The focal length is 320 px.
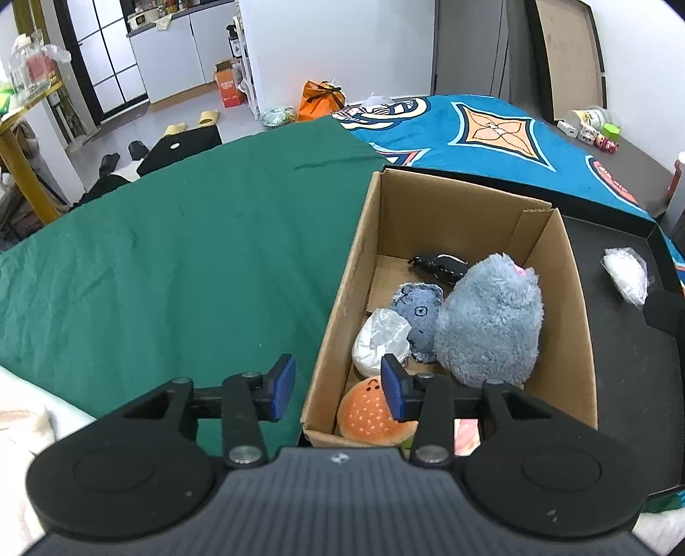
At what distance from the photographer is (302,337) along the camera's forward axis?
10.20 inches

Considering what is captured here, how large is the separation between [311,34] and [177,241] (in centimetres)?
123.9

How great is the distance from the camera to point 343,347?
174 mm

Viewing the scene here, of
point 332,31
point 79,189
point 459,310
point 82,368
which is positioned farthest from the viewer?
point 79,189

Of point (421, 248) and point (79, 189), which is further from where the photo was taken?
point (79, 189)

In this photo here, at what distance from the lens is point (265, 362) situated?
248 millimetres

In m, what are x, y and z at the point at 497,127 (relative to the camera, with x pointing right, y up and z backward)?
(0.274, 0.271, -0.452)

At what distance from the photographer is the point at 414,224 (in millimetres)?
250

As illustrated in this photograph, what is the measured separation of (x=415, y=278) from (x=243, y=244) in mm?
185

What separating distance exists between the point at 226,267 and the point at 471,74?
4.523 ft

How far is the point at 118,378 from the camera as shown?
0.244 metres

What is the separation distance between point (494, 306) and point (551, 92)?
69.6cm

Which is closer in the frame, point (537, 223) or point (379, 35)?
point (537, 223)

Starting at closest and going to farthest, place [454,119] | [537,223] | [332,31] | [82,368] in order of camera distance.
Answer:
[537,223] < [82,368] < [454,119] < [332,31]

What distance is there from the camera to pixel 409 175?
21.8 cm

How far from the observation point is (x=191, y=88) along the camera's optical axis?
1.856m

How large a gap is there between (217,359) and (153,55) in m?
2.432

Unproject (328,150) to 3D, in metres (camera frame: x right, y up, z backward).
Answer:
(-0.015, 0.194, -0.432)

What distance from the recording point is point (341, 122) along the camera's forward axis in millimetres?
488

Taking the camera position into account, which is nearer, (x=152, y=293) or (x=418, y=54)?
(x=152, y=293)

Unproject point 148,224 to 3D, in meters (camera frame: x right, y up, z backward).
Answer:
(-0.261, 0.083, -0.378)

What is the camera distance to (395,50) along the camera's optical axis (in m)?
1.178

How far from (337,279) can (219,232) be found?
0.522 feet
